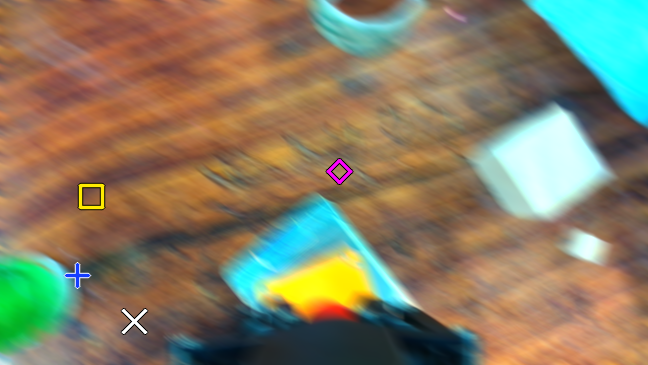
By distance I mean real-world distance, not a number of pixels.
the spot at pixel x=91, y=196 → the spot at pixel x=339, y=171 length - 212 millimeters.
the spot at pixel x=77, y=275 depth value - 389 millimeters.
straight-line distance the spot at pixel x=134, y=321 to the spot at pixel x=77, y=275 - 62 millimeters.
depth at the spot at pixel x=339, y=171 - 391 millimeters.
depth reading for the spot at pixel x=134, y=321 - 388 millimeters.
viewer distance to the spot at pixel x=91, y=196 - 390 millimeters.
